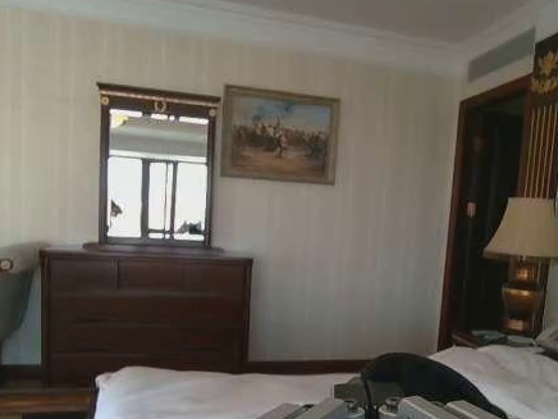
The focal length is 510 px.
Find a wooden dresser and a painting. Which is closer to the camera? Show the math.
Wooden dresser: at (119, 306), depth ≈ 292.3 cm
Painting: at (278, 133), depth ≈ 352.7 cm
Comparison: 292.3 < 352.7
Answer: wooden dresser
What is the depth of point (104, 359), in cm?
293.6
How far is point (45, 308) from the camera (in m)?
2.814
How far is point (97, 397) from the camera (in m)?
1.507
